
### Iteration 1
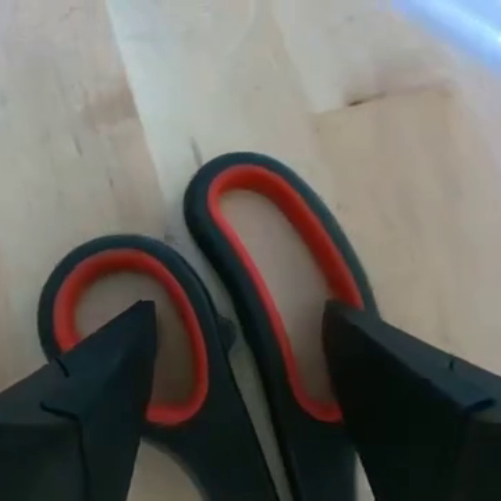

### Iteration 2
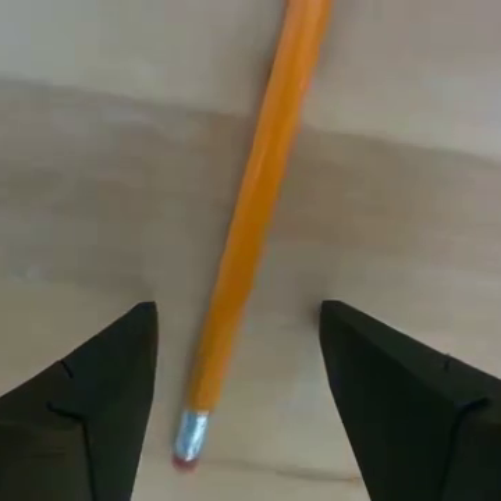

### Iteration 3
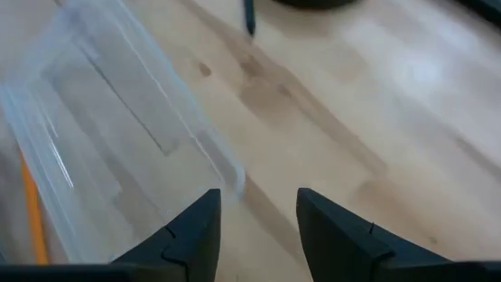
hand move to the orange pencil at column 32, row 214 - 17.8 cm left, 7.1 cm down, 10.7 cm forward.
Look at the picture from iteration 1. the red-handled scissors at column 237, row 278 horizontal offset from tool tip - 0.4 cm left.
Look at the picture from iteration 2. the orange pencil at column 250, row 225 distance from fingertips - 2.7 cm.
